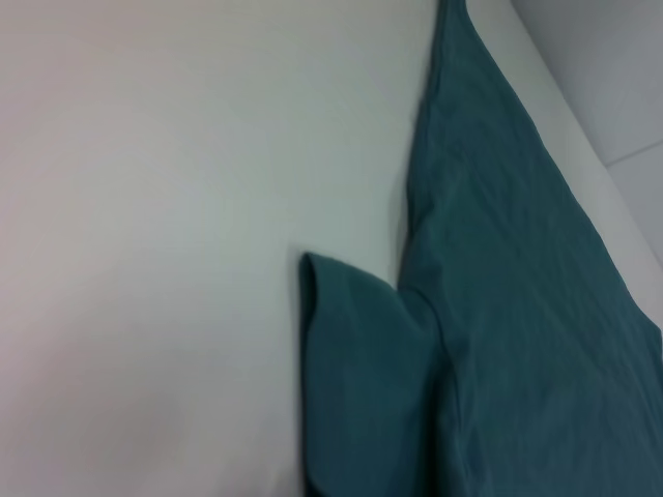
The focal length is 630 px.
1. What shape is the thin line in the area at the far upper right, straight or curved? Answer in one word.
Straight
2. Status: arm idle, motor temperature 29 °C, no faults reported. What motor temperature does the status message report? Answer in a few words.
29 °C
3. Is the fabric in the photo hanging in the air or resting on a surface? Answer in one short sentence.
The fabric is resting on a surface.
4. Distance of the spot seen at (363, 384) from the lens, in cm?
Around 24.9cm.
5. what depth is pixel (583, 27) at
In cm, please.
89.5cm.
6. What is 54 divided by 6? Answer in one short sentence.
54 divided by 6 is 9.
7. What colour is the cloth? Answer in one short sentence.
The cloth is a dark teal colour.
